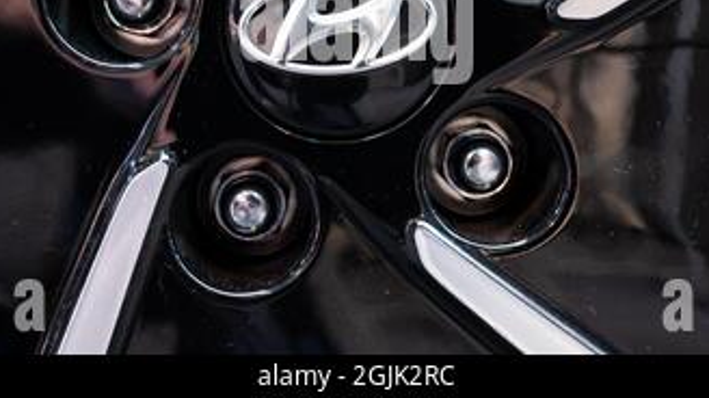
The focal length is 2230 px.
1. Where along the depth axis is the polished chrome trim @ x=115, y=262, counting from the camera?
[1] 15 cm
[2] 58 cm
[3] 8 cm
[4] 29 cm
2
